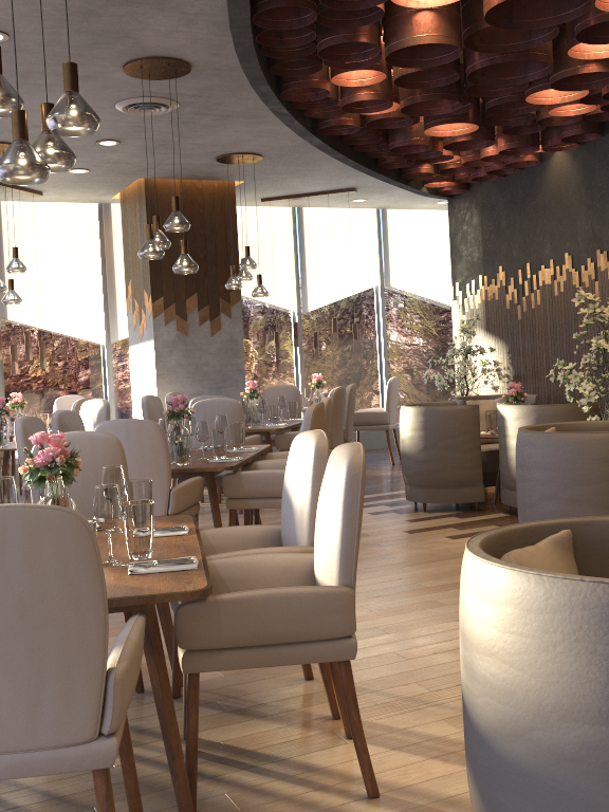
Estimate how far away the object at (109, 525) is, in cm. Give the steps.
Edge pixels: (105, 484), (110, 565)
Actual size ≈ 24.9 cm
Size in pixels = √((110 − 105)² + (565 − 484)²) = 81 px
Focal length ≈ 940 px
Distance = focal length × actual size / size in pixels = 940 × 24.9 / 81 = 289.0 cm
